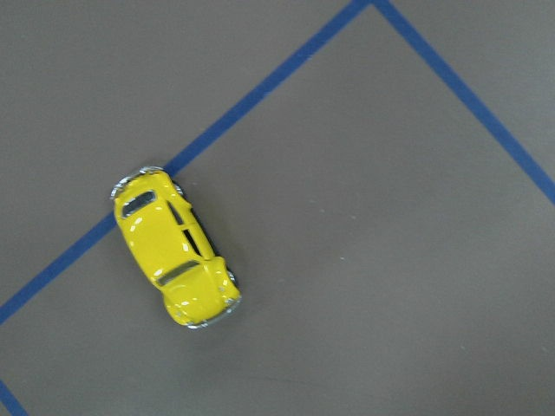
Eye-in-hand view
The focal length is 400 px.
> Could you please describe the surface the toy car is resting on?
A plain grey surface with blue lines.
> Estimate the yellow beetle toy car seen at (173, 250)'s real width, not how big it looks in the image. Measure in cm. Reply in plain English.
Measured across, the yellow beetle toy car seen at (173, 250) comes to 4.4 centimeters.
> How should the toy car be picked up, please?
Gently grip it by both sides.
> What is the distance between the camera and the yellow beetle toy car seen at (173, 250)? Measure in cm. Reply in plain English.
The camera is separated from the yellow beetle toy car seen at (173, 250) by 23.8 centimeters.
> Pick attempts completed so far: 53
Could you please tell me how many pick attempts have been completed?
53 pick attempts.
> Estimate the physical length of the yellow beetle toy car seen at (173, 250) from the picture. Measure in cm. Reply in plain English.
Measured along its longest side, the yellow beetle toy car seen at (173, 250) is about 11.0 centimeters.
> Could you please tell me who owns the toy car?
Sorry, the photo can't tell me that.
